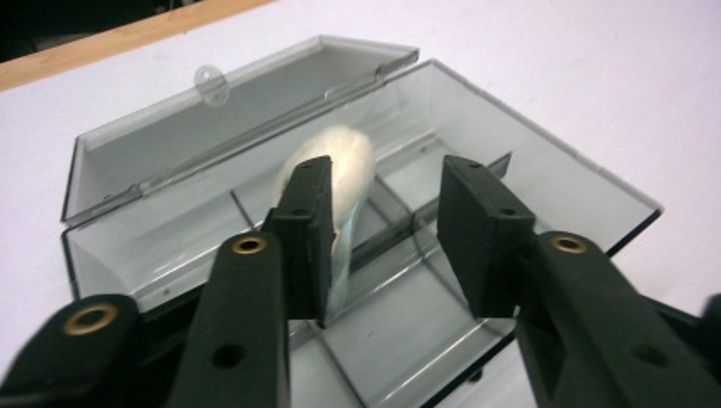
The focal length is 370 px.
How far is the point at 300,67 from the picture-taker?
0.276 metres

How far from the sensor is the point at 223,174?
165 mm

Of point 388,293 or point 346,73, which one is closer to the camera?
point 388,293

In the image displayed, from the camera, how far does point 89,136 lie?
240 mm

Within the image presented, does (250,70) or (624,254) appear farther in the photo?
(250,70)

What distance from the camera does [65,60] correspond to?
34.1 cm

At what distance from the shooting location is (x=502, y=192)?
0.087 meters

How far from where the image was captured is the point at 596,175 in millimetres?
142

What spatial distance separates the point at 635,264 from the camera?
166 millimetres

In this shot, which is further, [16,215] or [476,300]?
[16,215]

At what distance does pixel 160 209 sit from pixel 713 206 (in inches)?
10.35

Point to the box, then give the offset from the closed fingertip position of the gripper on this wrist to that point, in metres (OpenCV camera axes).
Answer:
(545, 160), offset (0.071, -0.021, 0.049)

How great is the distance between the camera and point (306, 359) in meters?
0.147

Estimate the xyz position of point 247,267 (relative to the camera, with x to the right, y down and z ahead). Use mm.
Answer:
(-21, 12, 67)

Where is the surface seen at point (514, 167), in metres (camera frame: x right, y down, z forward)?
(0.075, -0.018, 0.179)

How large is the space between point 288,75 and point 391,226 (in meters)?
0.167

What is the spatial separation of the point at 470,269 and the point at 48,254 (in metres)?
0.211

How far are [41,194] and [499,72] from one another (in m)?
0.301
